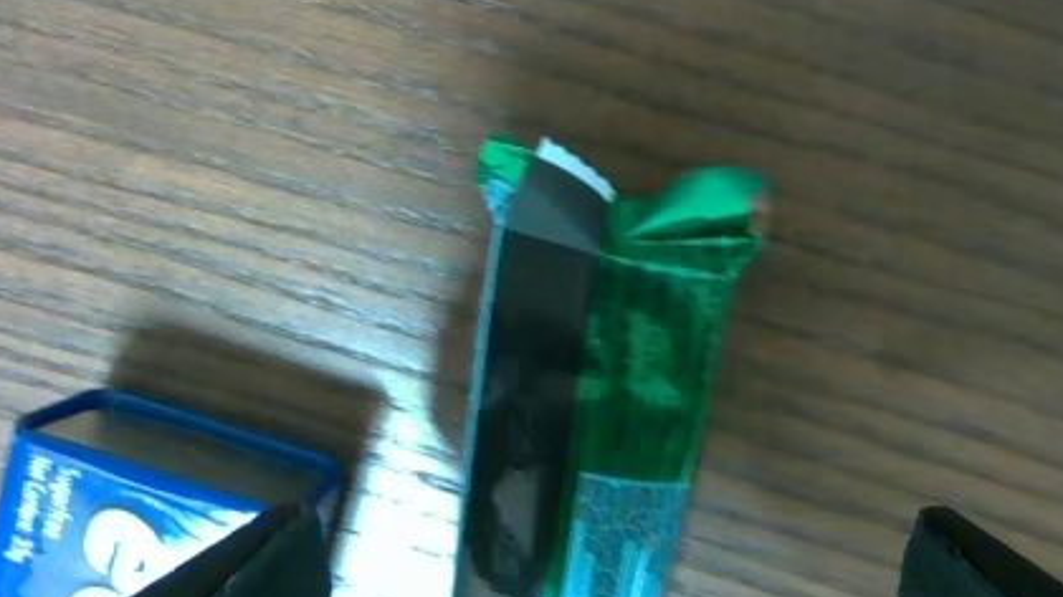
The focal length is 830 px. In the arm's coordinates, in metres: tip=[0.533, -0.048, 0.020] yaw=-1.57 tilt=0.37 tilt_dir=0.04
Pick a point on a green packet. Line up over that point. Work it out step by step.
Green packet: at (613, 269)
Going straight down, the gripper lands at: (600, 529)
Offset right in the picture ≈ 0.001 m
Offset up in the picture ≈ 0.032 m
Picture right, in the arm's axes = (cos(yaw), sin(yaw)) = (cos(-1.57), sin(-1.57)) = (0.001, -1.000)
Picture up, in the arm's axes = (-sin(yaw), cos(yaw)) = (1.000, 0.001)
Move = offset right × picture right + offset up × picture up = 0.001 × (0.001, -1.000) + 0.032 × (1.000, 0.001) = (0.032, -0.001) m
New position = tip + move = (0.533, -0.048) + (0.032, -0.001) = (0.565, -0.049) m
Distance to move = √(0.032² + (-0.001)²) = 0.032 m
Lined up before moving (within 0.02 m)? 0.032 ≥ 0.02, so no
